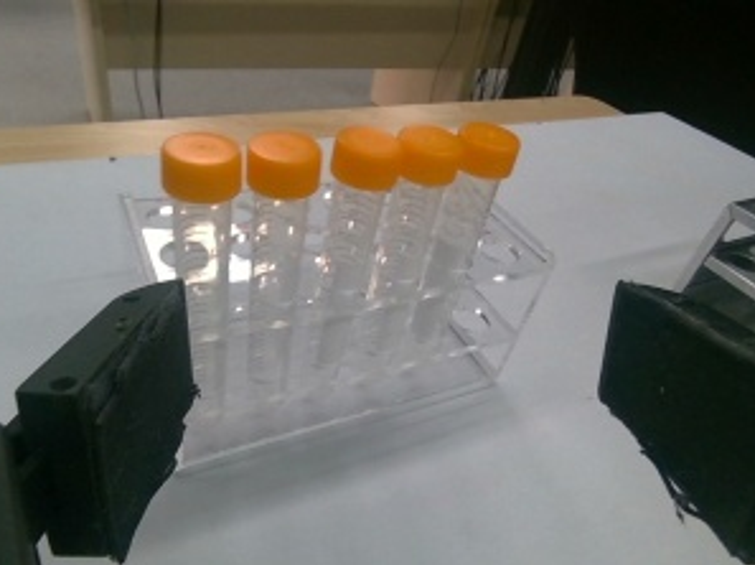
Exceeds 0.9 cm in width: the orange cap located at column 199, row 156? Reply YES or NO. YES
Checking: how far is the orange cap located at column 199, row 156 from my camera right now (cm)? About 13.9 cm
